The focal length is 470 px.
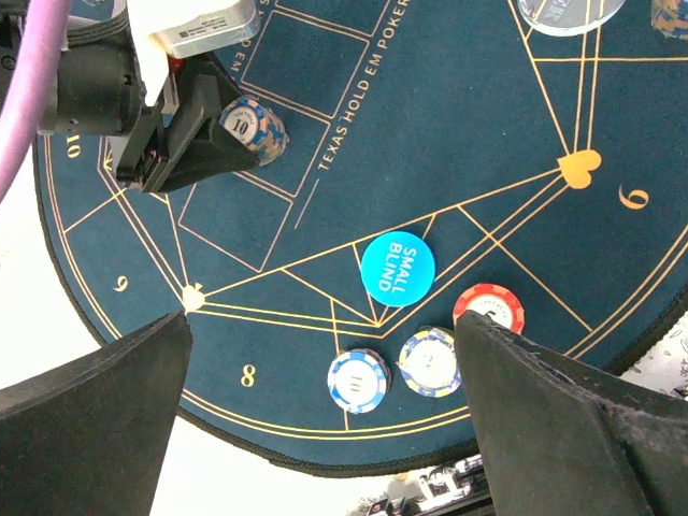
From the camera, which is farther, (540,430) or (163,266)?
(163,266)

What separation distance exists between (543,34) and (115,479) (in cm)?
32.1

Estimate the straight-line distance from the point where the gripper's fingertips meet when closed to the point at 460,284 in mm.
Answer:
174

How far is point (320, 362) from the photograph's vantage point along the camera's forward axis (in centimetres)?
33.2

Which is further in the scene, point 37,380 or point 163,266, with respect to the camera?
point 163,266

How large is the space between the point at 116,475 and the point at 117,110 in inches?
7.58

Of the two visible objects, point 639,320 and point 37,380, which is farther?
point 639,320

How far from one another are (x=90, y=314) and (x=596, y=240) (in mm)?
406

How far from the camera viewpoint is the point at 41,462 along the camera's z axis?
0.229ft

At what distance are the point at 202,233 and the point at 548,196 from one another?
25.4 centimetres

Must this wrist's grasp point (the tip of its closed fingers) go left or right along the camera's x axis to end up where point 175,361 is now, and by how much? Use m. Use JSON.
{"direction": "left", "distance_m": 0.042}

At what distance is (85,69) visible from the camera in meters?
0.21

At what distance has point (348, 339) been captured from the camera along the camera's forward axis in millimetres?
326

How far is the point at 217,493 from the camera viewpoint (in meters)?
0.36

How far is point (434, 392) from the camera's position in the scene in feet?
0.92

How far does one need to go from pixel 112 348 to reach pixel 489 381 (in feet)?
0.30

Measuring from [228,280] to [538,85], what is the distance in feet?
0.83

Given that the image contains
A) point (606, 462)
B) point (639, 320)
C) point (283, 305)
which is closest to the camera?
point (606, 462)

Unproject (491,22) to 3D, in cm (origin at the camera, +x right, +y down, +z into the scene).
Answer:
(9.5, -15.2, 30.4)

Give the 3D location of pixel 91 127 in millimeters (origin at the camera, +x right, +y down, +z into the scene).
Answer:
(-129, -67, 231)

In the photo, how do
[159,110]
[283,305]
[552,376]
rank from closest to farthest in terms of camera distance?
[552,376]
[159,110]
[283,305]

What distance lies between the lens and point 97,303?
0.41 meters

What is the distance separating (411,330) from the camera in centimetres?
31.2

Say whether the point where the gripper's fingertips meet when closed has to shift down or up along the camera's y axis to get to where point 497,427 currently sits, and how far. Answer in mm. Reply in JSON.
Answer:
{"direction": "down", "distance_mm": 21}

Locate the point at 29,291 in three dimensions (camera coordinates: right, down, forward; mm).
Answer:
(-313, 34, 445)

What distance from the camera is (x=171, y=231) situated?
38.3 cm

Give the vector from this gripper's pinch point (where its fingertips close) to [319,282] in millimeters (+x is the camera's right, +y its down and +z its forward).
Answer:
(-10, -2, 187)
